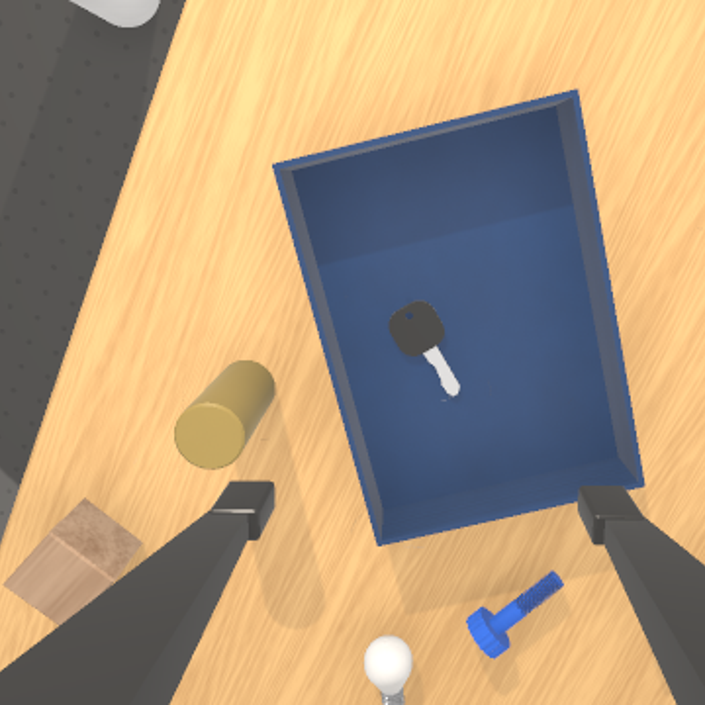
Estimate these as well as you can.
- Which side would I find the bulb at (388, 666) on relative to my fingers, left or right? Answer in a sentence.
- Relative to the gripper, the bulb at (388, 666) is on the left.
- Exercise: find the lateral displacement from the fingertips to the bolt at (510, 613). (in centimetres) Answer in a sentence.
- Taken left-right from the claw, the bolt at (510, 613) is located 4 centimetres to the right.
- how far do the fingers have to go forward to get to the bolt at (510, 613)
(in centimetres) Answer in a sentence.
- Along where the gripper points, the separation between its tips and the bolt at (510, 613) is 16 centimetres.
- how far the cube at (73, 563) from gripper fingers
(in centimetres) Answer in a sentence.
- Measured from the fingertips, the cube at (73, 563) is 23 centimetres away.
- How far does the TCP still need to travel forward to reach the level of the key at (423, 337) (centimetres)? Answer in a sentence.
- Counting only the direction the gripper points, the key at (423, 337) is ahead of the jaw tips by 17 centimetres.
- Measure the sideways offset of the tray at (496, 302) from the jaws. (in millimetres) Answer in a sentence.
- I need to move sideways to line up with the tray at (496, 302), and the move is 32 millimetres to the right.
